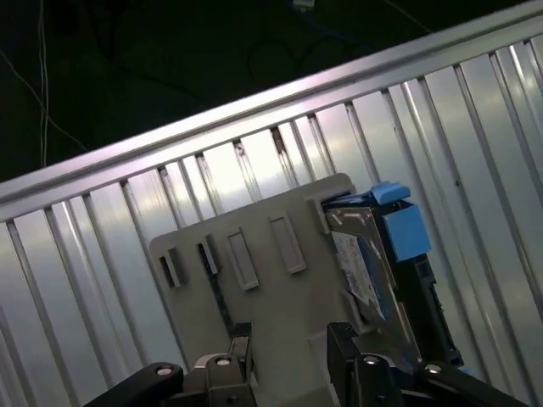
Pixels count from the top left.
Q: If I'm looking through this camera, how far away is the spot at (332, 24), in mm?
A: 1153
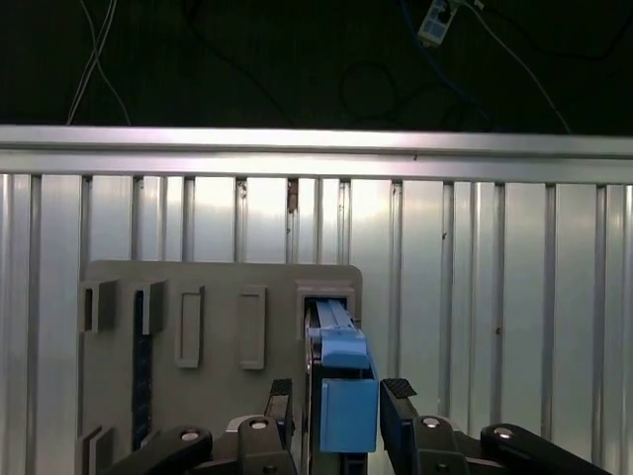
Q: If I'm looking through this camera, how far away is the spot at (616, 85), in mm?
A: 1111
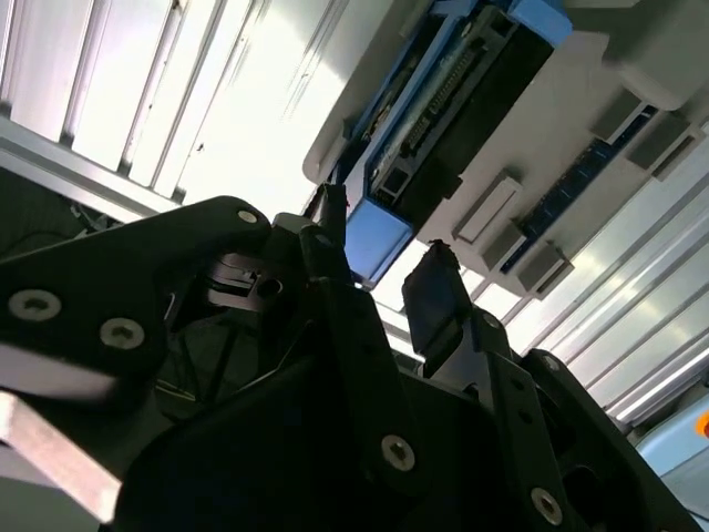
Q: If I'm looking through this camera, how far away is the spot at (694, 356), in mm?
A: 393
